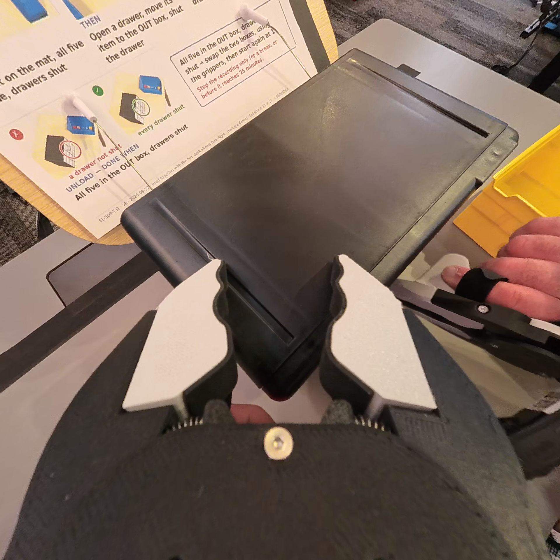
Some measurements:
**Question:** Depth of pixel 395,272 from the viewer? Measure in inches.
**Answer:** About 5.6 in from the camera.

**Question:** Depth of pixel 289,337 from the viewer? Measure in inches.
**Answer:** About 5.1 in from the camera.

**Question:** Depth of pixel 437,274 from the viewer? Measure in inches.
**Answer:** About 8.8 in from the camera.

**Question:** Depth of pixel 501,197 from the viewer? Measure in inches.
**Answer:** About 12.1 in from the camera.

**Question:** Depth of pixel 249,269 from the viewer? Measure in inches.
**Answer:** About 5.6 in from the camera.

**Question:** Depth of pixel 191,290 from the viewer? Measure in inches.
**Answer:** About 3.9 in from the camera.

